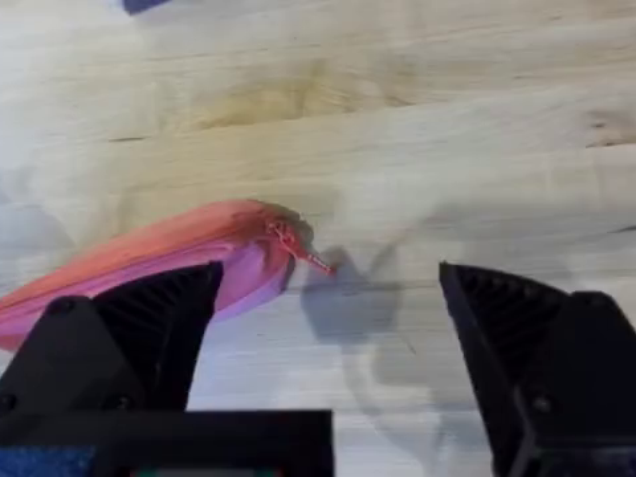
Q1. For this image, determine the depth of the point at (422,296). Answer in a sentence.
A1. In camera coordinates, the point at (422,296) has a depth of 35.5 centimetres.

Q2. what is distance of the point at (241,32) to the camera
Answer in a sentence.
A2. From where the picture was taken, the point at (241,32) is about 39.3 centimetres away.

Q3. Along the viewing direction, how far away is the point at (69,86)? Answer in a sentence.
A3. From the viewpoint of this photo, the point at (69,86) is 41.9 centimetres away.

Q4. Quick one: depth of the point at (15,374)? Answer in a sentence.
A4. The z-distance from the camera to the point at (15,374) is 11.8 centimetres.

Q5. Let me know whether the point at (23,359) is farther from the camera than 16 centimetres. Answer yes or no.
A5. No.

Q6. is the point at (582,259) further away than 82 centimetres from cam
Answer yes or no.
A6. No.

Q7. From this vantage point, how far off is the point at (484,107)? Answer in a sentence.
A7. From the lens, the point at (484,107) is about 35.4 centimetres away.

